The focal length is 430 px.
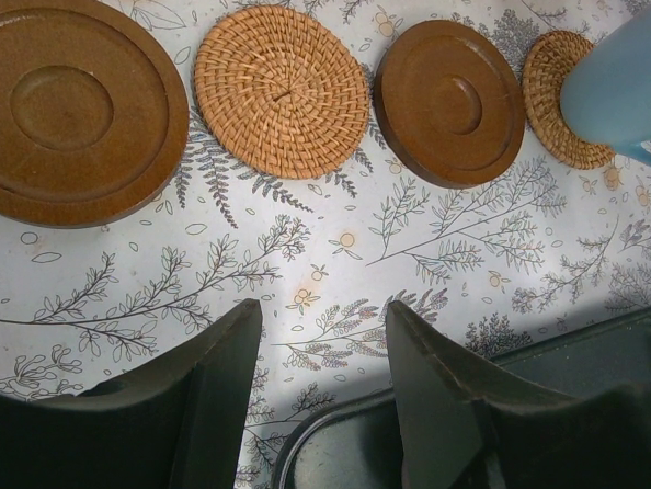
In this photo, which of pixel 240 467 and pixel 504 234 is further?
pixel 504 234

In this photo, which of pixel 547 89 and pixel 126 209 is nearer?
pixel 126 209

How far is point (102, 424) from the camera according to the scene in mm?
48

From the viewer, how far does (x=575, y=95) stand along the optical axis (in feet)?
0.948

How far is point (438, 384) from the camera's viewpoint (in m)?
0.081

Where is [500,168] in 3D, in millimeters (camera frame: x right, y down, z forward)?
(114, -49, 275)

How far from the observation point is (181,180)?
217 mm

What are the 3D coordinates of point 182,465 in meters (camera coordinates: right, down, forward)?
(-0.025, 0.038, 0.073)

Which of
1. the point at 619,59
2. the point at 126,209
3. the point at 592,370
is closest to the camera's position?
the point at 126,209

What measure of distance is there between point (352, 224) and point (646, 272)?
0.255 meters

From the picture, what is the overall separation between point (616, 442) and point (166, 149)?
0.208 m

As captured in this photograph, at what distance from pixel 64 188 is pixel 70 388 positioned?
0.090 m

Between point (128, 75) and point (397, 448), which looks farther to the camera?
point (397, 448)

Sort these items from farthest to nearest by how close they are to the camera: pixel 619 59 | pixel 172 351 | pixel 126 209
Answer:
pixel 619 59, pixel 126 209, pixel 172 351

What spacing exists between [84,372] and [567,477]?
203 millimetres

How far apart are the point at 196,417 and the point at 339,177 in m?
0.184

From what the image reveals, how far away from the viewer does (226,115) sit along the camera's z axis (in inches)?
8.76

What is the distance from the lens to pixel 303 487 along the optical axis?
0.216 metres

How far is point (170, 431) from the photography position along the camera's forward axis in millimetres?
68

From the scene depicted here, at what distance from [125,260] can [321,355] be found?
0.110 metres

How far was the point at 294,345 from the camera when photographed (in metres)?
0.226

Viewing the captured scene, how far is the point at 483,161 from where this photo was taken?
0.272 m

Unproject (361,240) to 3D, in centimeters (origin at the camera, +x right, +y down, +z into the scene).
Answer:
(2.1, -0.2, 24.7)
